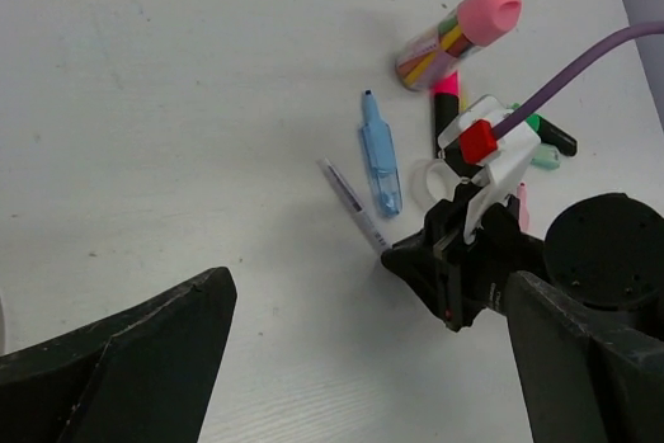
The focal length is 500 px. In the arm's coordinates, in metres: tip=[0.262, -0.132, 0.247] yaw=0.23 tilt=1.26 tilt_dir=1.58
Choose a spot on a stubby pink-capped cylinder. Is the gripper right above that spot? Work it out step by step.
Stubby pink-capped cylinder: at (486, 15)
Spot straight below the gripper: (188, 336)
Offset right in the image ~ 0.162 m
Offset up in the image ~ 0.240 m
Image right, in the arm's axes = (cos(yaw), sin(yaw)) = (cos(0.23), sin(0.23)) = (0.974, 0.228)
Image up, in the arm's axes = (-sin(yaw), cos(yaw)) = (-0.228, 0.974)
Move = offset right * image right + offset up * image up = 0.162 * (0.974, 0.228) + 0.240 * (-0.228, 0.974) = (0.103, 0.271) m
Target = tip + move = (0.262, -0.132) + (0.103, 0.271) = (0.365, 0.139) m
Distance to move = sqrt(0.103**2 + 0.271**2) = 0.290 m
Lined up (within 0.02 m)? 0.290 >= 0.02, so no
